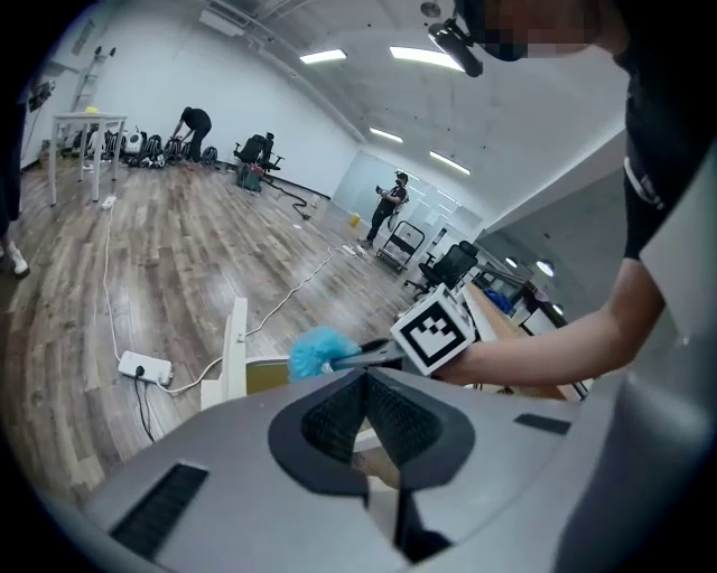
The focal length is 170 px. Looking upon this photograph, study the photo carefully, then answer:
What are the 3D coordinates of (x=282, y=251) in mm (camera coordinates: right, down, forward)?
(-785, -329, 1568)

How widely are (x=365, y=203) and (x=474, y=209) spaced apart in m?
3.700

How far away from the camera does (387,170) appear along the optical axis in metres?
5.336

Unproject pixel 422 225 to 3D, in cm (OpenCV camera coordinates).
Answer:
(202.2, -197.7, 532.0)

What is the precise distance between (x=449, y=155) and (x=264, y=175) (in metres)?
5.599

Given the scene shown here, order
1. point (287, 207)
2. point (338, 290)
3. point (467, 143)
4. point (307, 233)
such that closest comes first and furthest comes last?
point (338, 290) < point (307, 233) < point (287, 207) < point (467, 143)

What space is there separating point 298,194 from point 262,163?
1.289 m

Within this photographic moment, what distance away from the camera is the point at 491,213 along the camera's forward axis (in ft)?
14.248

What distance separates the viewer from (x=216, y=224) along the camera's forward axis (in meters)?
1.283

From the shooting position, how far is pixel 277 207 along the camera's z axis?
100.39 inches

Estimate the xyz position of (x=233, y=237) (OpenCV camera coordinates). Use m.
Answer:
(-1.160, -0.422, 1.284)

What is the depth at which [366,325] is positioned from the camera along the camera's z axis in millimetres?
1359

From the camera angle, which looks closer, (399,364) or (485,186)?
(399,364)

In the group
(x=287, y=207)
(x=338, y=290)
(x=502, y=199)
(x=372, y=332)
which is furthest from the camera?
(x=502, y=199)

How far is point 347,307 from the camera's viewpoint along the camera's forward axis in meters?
1.414

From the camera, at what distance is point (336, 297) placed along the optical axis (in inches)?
57.06

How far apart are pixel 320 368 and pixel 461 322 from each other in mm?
198

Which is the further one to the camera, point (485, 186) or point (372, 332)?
point (485, 186)

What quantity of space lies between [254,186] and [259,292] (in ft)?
9.200

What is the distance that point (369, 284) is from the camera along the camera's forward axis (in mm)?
2005

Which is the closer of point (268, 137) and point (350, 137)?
point (268, 137)

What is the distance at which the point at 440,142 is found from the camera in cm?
396.5

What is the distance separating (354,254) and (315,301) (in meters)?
1.517
